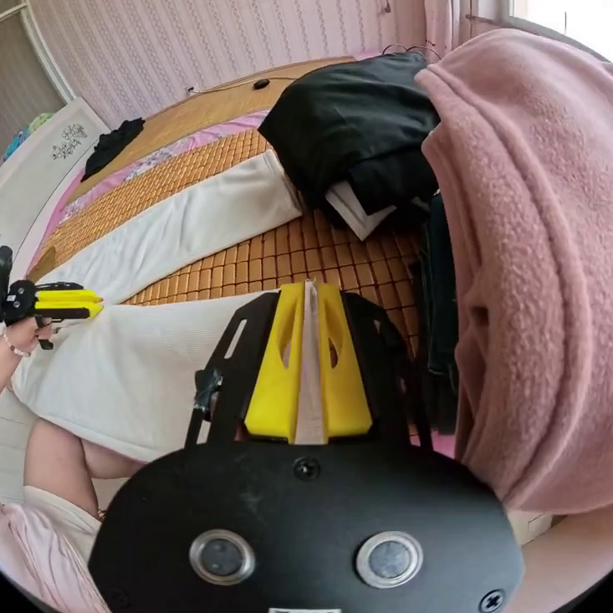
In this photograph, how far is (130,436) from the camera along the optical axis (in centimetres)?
25.0

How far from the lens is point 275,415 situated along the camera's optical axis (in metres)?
0.064

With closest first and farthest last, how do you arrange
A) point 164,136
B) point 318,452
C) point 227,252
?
point 318,452 → point 227,252 → point 164,136

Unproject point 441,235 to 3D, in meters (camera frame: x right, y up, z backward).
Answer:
(0.128, 0.065, -0.194)

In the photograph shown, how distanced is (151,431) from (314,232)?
35.5 centimetres

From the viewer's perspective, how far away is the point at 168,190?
468 millimetres

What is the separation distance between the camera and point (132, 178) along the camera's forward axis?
58.0 centimetres

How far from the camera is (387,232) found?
0.963 ft

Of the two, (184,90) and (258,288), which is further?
(184,90)

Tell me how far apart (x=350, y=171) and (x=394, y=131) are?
0.222ft

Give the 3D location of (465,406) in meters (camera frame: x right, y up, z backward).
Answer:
(0.055, -0.036, -0.068)

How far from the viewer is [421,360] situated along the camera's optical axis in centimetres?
21.4

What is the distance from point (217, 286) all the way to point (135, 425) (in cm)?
23.5

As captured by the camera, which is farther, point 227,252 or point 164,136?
point 164,136

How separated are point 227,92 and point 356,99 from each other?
107.1 cm

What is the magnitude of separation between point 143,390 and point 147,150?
0.935m

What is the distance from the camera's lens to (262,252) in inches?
12.73

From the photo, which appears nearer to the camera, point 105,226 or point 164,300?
point 164,300

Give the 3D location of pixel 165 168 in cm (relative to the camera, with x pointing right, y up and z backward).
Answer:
(-41.7, 39.2, -53.5)

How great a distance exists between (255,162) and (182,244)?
0.703ft

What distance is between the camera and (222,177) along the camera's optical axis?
0.409m

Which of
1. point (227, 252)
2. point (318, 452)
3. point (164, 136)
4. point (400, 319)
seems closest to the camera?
point (318, 452)

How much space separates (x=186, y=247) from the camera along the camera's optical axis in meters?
0.355
